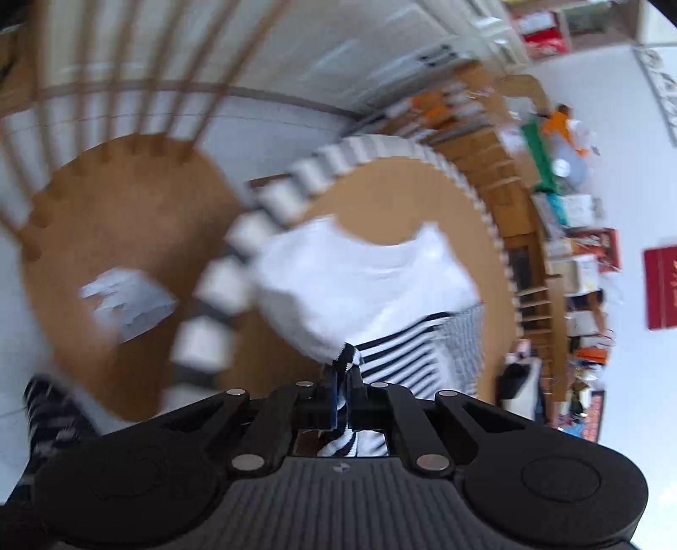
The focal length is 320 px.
[INFO] real distance pixel (372, 467) to pixel (414, 206): 392 millimeters
[INFO] range to pixel (338, 213): 301 millimeters
[INFO] pixel (414, 206) depth from viewpoint: 407 millimeters
[INFO] viewer distance to pixel (372, 467): 59 millimeters
[INFO] pixel (167, 303) camera range: 464 millimeters
[INFO] pixel (447, 177) distance from lens: 502 millimeters
[INFO] range to pixel (167, 338): 454 millimeters
